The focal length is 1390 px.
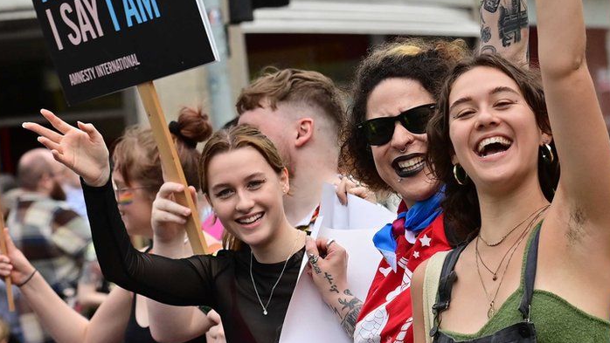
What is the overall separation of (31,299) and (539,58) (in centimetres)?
277

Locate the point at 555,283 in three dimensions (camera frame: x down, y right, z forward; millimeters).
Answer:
(219, 490, 2703)

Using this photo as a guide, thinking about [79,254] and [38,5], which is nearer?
[38,5]

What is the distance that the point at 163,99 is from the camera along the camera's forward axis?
13.1 meters

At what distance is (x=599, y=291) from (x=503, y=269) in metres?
0.22

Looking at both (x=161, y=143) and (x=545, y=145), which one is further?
(x=161, y=143)

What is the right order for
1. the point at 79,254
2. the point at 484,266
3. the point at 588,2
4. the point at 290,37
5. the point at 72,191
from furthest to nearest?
the point at 588,2 → the point at 290,37 → the point at 72,191 → the point at 79,254 → the point at 484,266

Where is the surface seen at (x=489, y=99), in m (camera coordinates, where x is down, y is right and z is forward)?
(-0.15, 0.39, 2.91)

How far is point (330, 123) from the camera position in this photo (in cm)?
464

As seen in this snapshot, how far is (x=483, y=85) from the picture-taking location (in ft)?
9.61

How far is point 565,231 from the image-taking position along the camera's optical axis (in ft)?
8.87

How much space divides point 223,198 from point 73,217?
16.3 feet

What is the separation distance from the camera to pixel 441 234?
3.38m

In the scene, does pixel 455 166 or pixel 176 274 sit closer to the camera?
pixel 455 166

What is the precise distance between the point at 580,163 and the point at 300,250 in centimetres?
144

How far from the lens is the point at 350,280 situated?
3800mm

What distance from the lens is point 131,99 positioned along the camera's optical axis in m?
13.5

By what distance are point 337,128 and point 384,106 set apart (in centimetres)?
92

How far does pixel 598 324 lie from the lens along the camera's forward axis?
2679mm

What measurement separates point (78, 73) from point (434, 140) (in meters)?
1.43

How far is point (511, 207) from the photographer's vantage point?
290 cm

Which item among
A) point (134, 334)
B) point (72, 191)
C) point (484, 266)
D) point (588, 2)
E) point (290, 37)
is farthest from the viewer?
point (588, 2)

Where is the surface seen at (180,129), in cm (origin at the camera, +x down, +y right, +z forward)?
(-15, -43, 485)
